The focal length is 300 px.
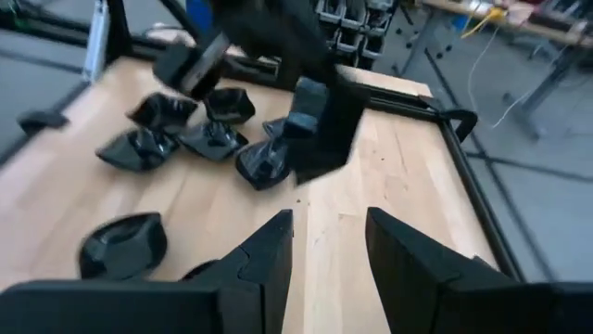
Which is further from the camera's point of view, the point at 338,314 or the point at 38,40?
the point at 38,40

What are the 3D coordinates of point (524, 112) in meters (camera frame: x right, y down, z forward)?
(2.057, -0.514, 2.695)

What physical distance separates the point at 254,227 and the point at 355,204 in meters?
0.17

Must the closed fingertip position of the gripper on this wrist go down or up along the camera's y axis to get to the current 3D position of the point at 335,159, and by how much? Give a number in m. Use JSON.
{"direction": "up", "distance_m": 0.026}

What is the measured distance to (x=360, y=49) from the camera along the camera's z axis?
225.7 centimetres

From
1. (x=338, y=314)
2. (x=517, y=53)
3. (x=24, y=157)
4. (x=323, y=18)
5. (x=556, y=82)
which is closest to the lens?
(x=338, y=314)

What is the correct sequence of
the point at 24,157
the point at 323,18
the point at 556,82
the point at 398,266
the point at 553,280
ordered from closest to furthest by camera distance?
the point at 398,266 → the point at 24,157 → the point at 553,280 → the point at 323,18 → the point at 556,82

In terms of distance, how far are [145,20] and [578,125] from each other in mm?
3624

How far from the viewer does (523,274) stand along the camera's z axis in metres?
0.43

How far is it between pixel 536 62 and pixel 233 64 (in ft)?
14.98

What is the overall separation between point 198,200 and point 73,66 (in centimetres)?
44.2

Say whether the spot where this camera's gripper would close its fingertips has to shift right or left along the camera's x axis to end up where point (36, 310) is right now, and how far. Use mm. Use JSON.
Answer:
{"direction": "left", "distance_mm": 42}

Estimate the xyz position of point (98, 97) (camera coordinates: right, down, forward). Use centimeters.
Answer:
(-36.0, -12.9, 53.9)

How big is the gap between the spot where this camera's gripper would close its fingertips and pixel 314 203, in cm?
36.5

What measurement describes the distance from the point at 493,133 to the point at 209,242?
2.74 m

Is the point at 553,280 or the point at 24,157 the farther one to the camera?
the point at 553,280

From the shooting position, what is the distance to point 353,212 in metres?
0.47

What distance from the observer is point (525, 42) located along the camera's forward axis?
418.2cm

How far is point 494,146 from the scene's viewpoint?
7.655 feet

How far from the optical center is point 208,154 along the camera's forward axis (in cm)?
47.6

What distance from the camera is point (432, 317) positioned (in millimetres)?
63

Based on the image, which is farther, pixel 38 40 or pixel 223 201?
pixel 38 40

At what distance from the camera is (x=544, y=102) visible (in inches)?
116.46

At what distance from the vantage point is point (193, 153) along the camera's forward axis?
1.609 feet

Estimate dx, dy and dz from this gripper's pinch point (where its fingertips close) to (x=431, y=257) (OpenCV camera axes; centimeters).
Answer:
(2.0, 0.2, -4.1)

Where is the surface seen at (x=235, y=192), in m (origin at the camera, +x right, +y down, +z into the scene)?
(-0.094, 0.035, 0.456)

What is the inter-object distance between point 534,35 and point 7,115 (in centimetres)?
273.3
